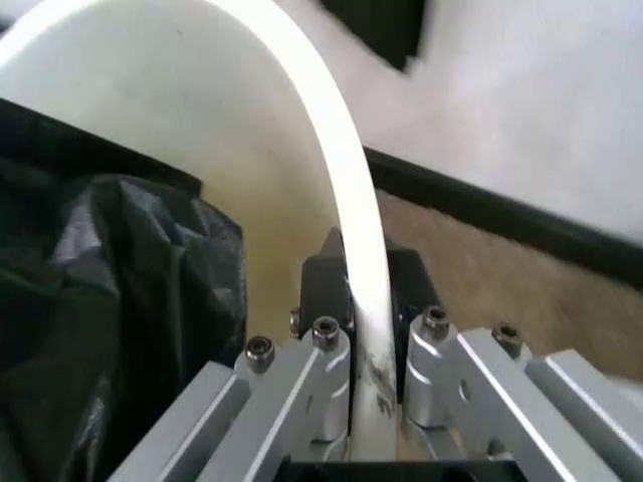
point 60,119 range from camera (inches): 6.7
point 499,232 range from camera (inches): 14.6
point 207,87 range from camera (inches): 6.4
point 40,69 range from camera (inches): 6.0
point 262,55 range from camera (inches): 5.1
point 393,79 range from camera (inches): 11.3
